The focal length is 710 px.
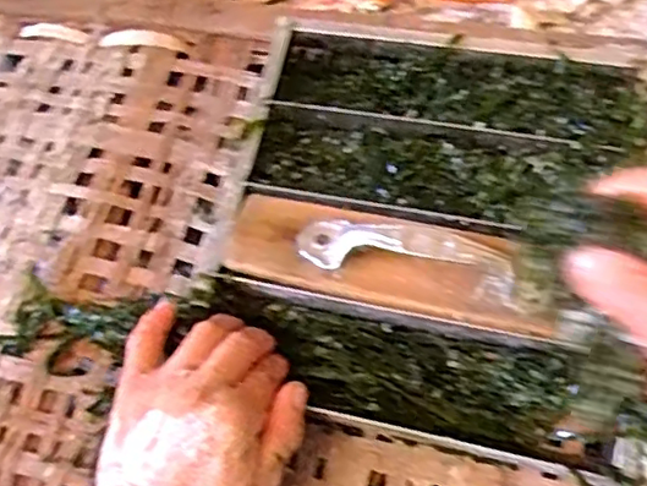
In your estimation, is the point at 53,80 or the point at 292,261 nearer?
the point at 292,261

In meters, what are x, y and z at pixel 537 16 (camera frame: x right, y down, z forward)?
(0.164, -0.174, 0.550)

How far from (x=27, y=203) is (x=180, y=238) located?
0.353ft

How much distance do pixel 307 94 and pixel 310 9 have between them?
0.115m

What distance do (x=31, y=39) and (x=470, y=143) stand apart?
1.173 ft

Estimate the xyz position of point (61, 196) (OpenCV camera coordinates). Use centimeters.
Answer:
(-17.7, -3.1, 47.3)

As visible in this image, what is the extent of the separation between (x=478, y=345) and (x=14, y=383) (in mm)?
272

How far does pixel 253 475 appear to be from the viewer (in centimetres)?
34.0

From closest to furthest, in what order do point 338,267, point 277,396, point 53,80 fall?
1. point 277,396
2. point 338,267
3. point 53,80

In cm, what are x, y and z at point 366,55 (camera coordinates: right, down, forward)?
(3.0, -13.3, 50.3)

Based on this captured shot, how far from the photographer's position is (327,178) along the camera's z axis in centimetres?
45.9

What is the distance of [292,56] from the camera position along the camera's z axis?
509 mm

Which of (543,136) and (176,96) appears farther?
(176,96)

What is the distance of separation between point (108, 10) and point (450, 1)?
27.7 centimetres

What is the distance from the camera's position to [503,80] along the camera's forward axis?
1.565 ft

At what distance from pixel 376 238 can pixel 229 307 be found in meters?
0.099

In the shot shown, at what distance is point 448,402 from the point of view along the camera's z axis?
395mm

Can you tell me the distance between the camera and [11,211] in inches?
18.45

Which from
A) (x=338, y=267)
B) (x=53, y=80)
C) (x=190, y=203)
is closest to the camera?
(x=338, y=267)

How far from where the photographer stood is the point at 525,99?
1.546 feet

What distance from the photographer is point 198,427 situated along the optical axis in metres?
0.334

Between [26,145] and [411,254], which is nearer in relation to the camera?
[411,254]

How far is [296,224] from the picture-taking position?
0.430 metres
